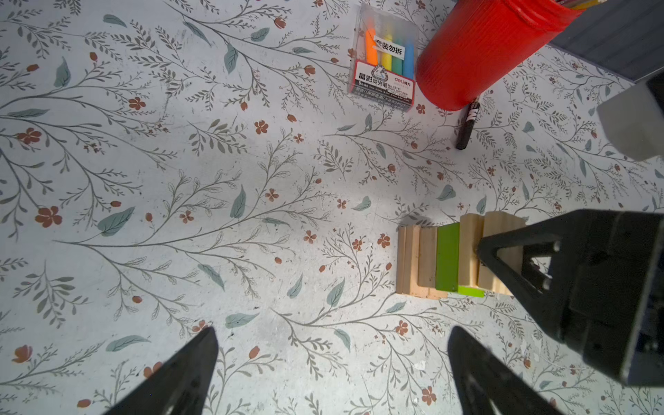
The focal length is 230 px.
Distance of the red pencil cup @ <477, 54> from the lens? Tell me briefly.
Somewhere near 28.2cm.
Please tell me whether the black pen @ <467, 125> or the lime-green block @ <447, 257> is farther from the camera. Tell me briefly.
That's the black pen.
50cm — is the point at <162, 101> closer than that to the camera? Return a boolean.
true
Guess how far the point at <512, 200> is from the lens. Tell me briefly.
Roughly 36.4cm from the viewpoint.
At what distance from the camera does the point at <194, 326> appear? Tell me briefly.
That's 22.2cm.
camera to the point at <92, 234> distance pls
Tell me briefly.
It's 21.6cm away.
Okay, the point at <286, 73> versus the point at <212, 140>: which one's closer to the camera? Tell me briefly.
The point at <212, 140> is closer to the camera.
